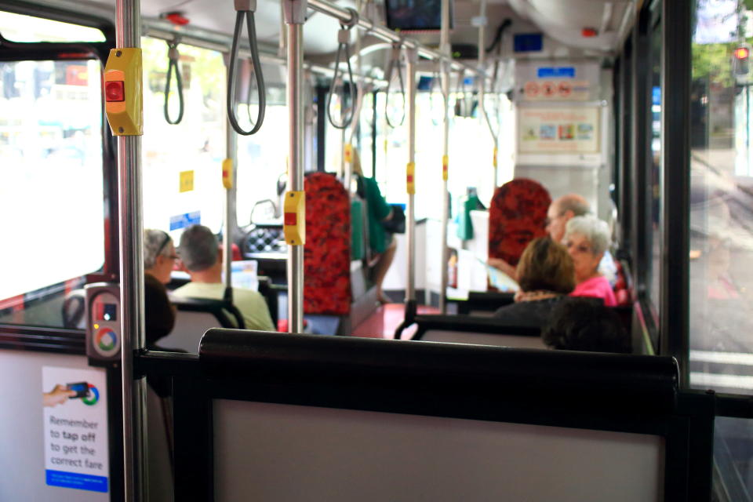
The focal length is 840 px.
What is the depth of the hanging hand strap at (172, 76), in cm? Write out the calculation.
Opposite edges: (174, 39), (174, 124)
Physical size ≈ 37.7 cm
Apparent size = 124 − 39 = 85 px
Distance from the camera = focal length × physical size ÷ apparent size = 840 × 37.7 ÷ 85 = 372.6 cm
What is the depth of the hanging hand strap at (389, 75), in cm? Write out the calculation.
Opposite edges: (396, 43), (394, 127)
Physical size ≈ 35.8 cm
Apparent size = √((396 − 394)² + (127 − 43)²) = 84 px
Distance from the camera = focal length × physical size ÷ apparent size = 840 × 35.8 ÷ 84 = 358.0 cm
